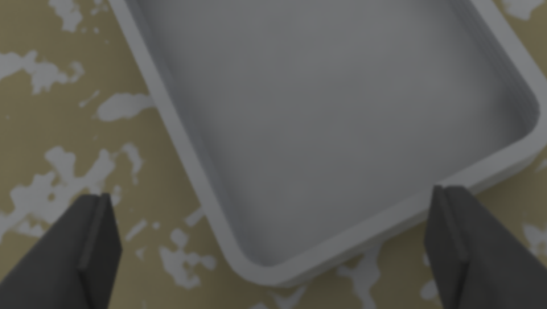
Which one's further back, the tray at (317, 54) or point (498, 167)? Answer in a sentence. Of the tray at (317, 54) and point (498, 167), the one with the larger depth is the tray at (317, 54).
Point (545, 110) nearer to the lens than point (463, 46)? yes
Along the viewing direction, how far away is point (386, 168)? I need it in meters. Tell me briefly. The camera's distance to point (386, 168) comes out to 0.160 m.
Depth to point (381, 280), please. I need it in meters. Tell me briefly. Point (381, 280) appears at a camera distance of 0.157 m.
